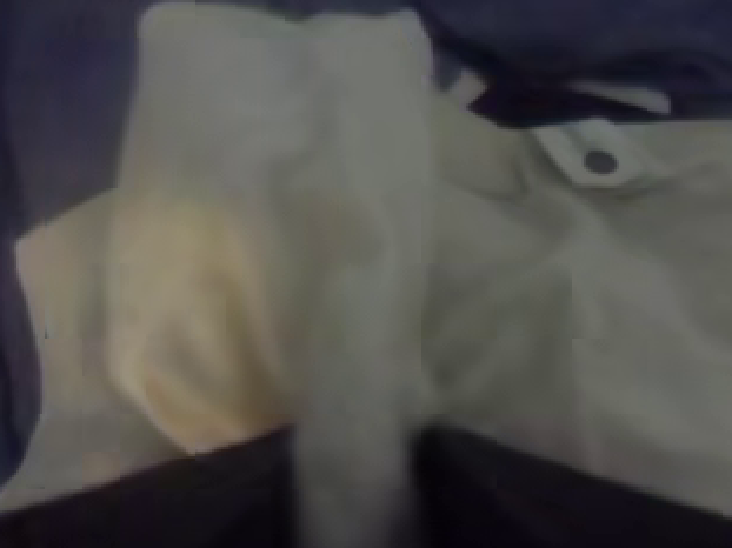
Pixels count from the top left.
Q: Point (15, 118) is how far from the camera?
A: I'd estimate 0.220 metres.
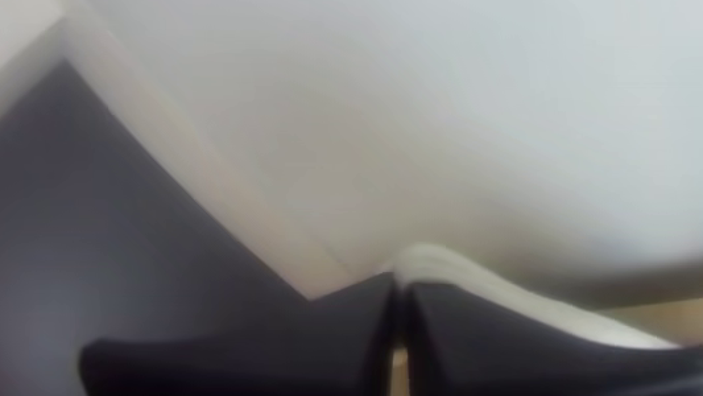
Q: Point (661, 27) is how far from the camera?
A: I'd estimate 0.381 metres.
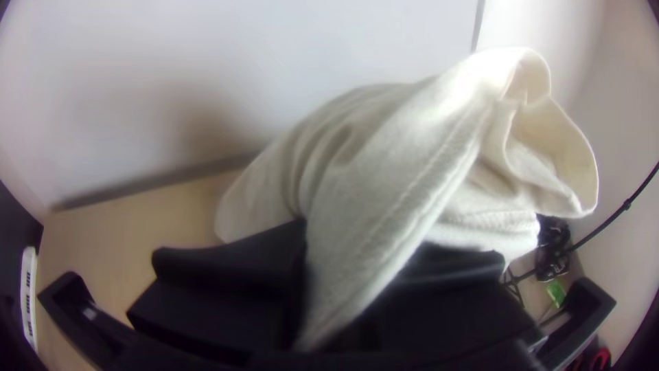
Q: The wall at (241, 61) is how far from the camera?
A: I'd estimate 0.388 metres.
